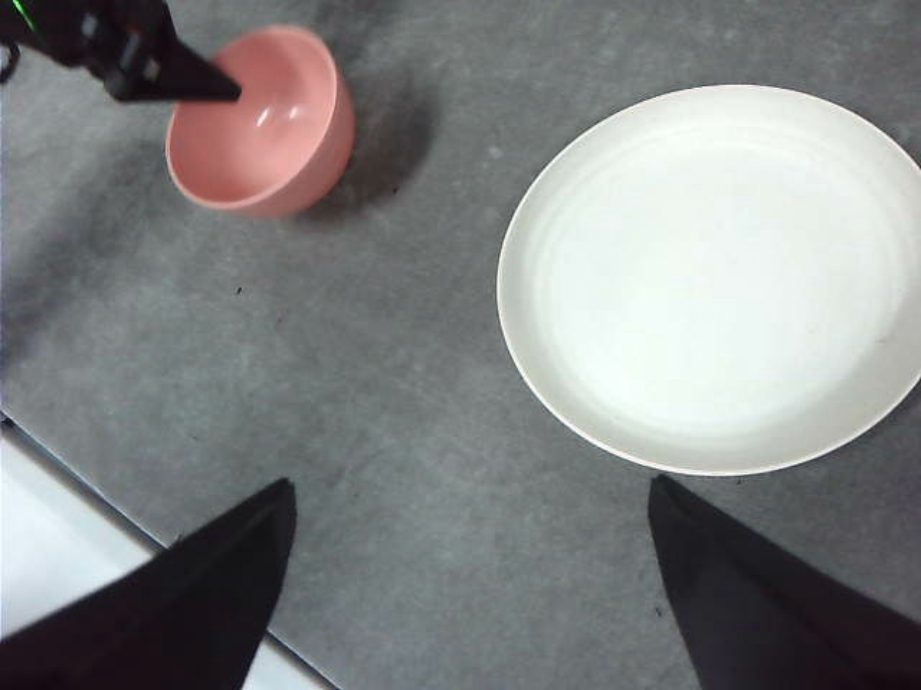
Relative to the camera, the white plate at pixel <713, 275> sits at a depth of 33 cm.
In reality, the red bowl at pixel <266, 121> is 12 cm wide.
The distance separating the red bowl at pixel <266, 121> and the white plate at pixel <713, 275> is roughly 31 cm.
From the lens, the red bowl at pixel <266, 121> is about 44 cm away.
